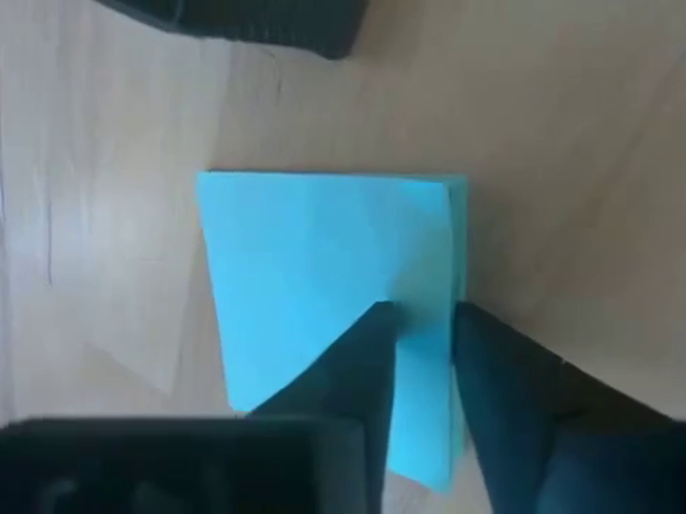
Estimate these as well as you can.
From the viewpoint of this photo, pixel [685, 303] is 9.0 cm away.
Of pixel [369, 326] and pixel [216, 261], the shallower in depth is pixel [369, 326].
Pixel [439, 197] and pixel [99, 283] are 13.3 cm apart.
